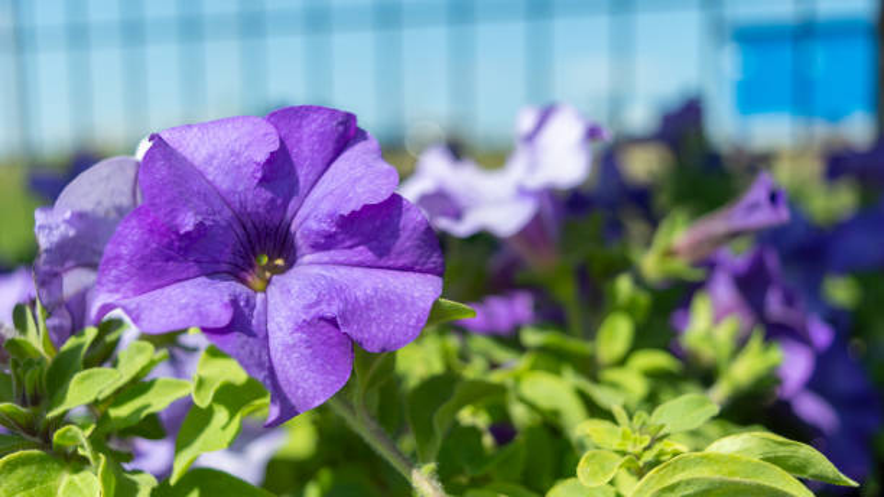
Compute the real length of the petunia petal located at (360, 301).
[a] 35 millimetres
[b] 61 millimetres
[a] 35 millimetres
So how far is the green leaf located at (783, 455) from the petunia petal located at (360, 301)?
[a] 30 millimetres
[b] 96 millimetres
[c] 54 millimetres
[b] 96 millimetres
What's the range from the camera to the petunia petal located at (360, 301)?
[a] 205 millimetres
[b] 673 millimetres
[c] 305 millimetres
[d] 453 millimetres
[c] 305 millimetres
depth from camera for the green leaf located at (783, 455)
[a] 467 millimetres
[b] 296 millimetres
[b] 296 millimetres
